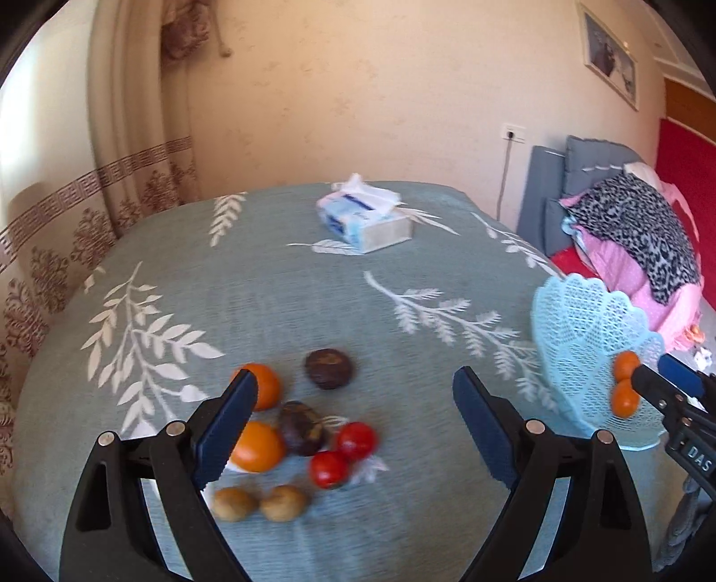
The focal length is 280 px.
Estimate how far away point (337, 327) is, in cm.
27.4
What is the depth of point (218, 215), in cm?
45.2
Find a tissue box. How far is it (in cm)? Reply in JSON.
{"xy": [369, 231], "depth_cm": 35.8}
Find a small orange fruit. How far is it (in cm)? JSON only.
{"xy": [259, 449], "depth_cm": 15.0}
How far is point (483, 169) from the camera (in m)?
1.20
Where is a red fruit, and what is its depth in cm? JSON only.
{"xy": [356, 441], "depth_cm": 16.4}
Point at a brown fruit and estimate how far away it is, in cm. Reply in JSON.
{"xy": [287, 502], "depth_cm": 12.9}
